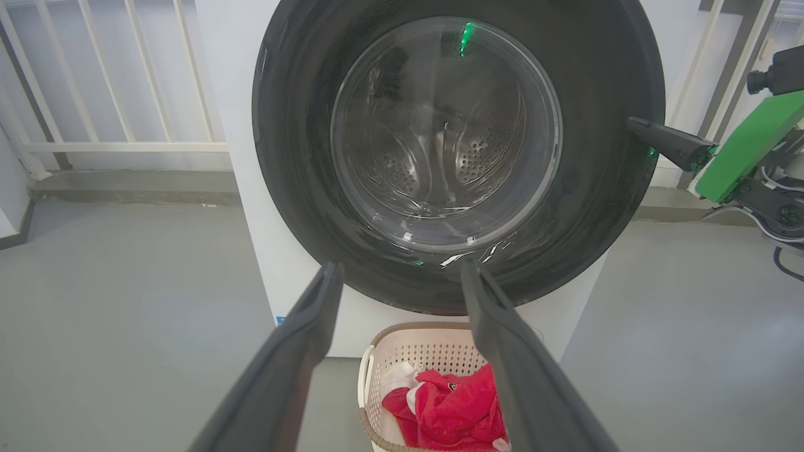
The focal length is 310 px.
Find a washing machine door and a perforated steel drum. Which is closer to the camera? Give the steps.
Washing machine door: pixel (301, 125), depth ≈ 39.9 cm
Perforated steel drum: pixel (440, 157), depth ≈ 47.6 cm
Comparison: 39.9 < 47.6
Closer: washing machine door
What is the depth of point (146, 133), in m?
1.294
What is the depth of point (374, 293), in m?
0.510
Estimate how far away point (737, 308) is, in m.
0.851
